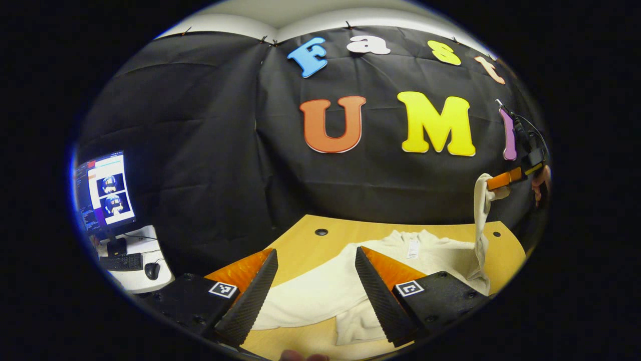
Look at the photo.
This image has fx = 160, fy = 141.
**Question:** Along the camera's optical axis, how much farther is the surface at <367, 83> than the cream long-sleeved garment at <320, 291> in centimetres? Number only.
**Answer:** 27.1

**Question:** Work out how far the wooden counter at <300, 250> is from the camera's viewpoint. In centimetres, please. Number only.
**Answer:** 45.3

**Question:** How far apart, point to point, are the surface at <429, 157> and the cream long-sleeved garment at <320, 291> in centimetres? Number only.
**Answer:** 62.4

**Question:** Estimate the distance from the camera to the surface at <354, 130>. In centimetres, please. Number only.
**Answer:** 62.3

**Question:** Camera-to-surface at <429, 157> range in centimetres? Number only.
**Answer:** 51.4

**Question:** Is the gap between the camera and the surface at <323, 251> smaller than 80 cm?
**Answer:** Yes

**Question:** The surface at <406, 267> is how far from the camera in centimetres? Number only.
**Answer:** 9.2

